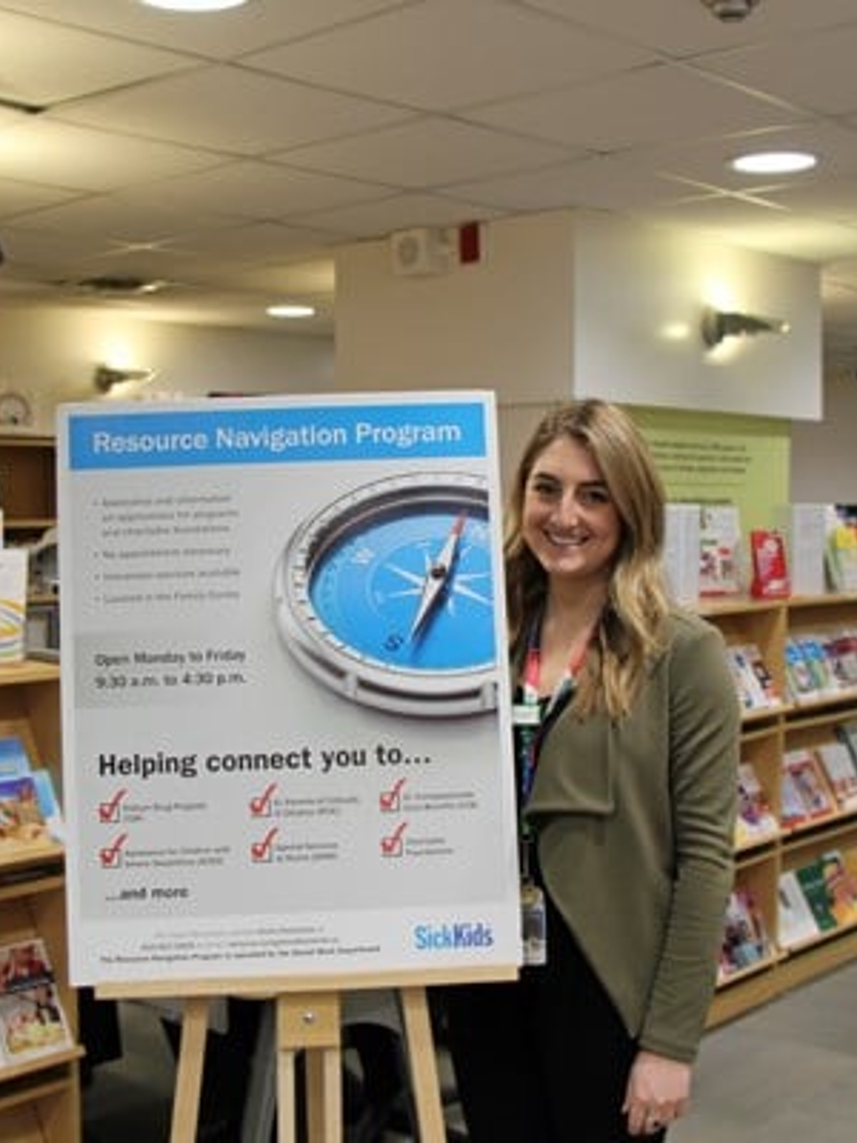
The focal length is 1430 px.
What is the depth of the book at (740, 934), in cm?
465.2
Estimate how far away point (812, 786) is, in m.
4.99
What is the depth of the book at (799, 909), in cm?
490.2
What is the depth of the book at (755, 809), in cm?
468.4
